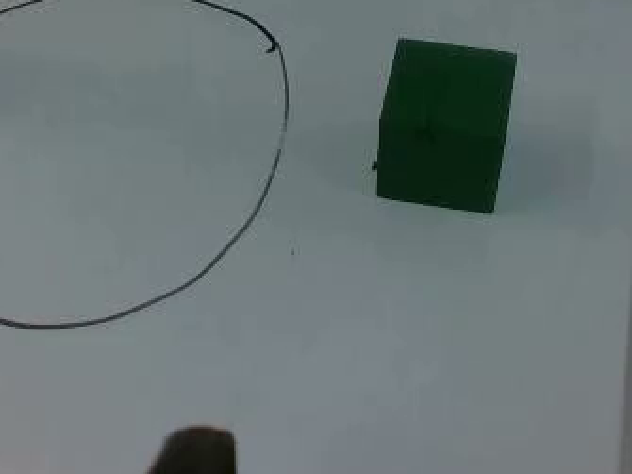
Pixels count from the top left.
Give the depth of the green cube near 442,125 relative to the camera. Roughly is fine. 44cm
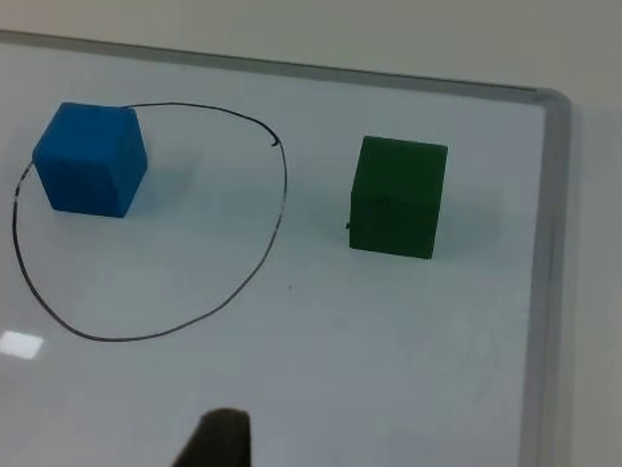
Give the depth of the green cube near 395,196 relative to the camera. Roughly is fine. 45cm
